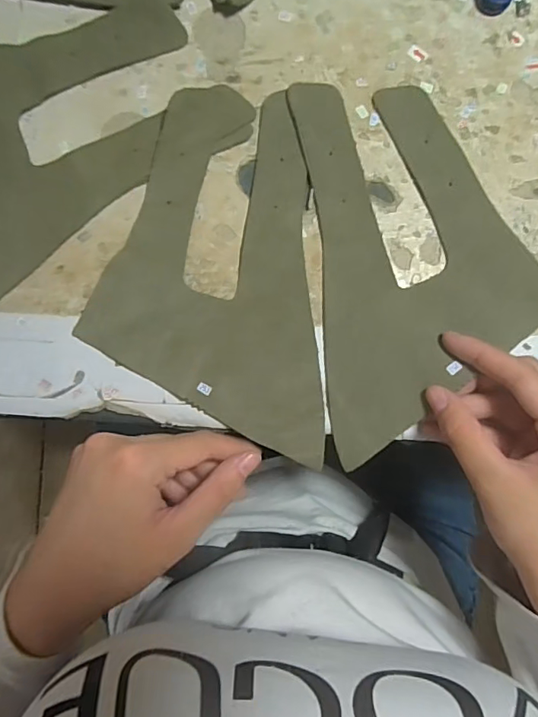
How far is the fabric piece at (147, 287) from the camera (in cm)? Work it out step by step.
Endpoints: (282, 92), (282, 454)
True size ~ 20.4 cm
Size in pixels = 454 - 92 = 362 px
Focal length ~ 510 px
Distance = focal length * true size / size in pixels = 510 * 20.4 / 362 = 28.7 cm
